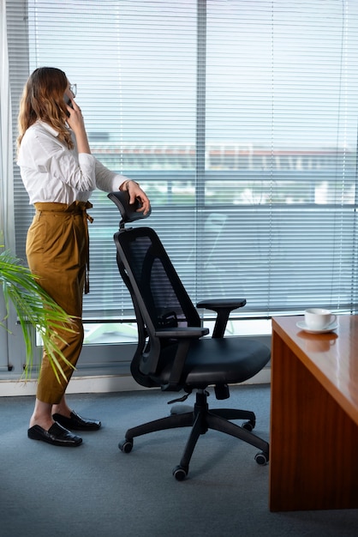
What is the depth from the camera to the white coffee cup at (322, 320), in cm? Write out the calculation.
Opposite edges: (304, 319), (335, 319)
True span parallel to the image plane ~ 10.0 cm
Span in pixels = 335 - 304 = 31 px
Focal length ~ 660 px
Depth = focal length * true span / span in pixels = 660 * 10.0 / 31 = 212.9 cm
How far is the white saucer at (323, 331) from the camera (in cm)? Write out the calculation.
Opposite edges: (296, 326), (337, 326)
True span parallel to the image plane ~ 13.3 cm
Span in pixels = 337 - 296 = 41 px
Depth = focal length * true span / span in pixels = 660 * 13.3 / 41 = 214.1 cm
